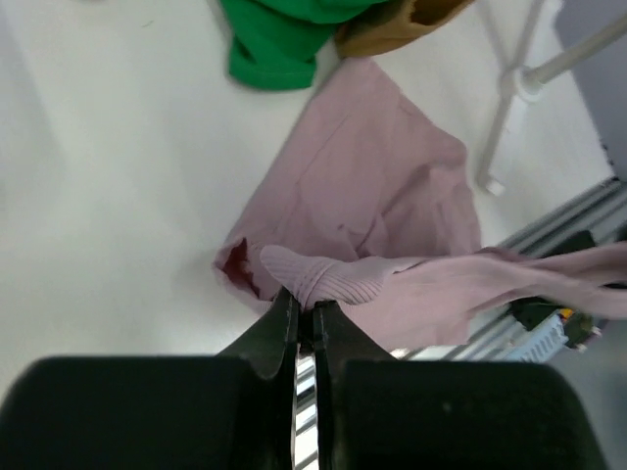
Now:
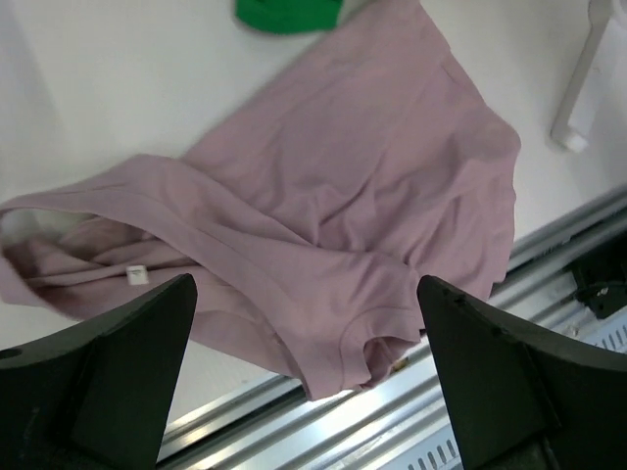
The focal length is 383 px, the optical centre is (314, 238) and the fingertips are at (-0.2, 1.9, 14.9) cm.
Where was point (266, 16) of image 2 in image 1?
[259, 76]
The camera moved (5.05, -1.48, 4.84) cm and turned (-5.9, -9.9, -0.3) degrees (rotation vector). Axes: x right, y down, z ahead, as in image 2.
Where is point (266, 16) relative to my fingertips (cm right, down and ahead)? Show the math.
In image 1: (259, 76)
Lens distortion: small
Without the rotation = (259, 76) rotated by (5.9, 9.9, 0.3) degrees = (326, 29)
Disparity in x = 326 - 266 = 60 px
Pixels from centre = 326 - 314 = 12 px
Depth = (focal length * move right - pixels from centre * move ahead) / disparity = (383 * 5.05 - 12 * 4.84) / 60 = (1934.15 - 58.08) / 60 = 1876.07 / 60 = 31.3 cm
Right of the camera ≈ -3.9 cm
Down from the camera ≈ -18.4 cm
Offset = (right, down, depth) - fingertips = (-3.9, -18.4, 31.3) - (-0.2, 1.9, 14.9) = (-3.7, -20.3, 16.4) cm
Would closing now pinch that exact spot? no
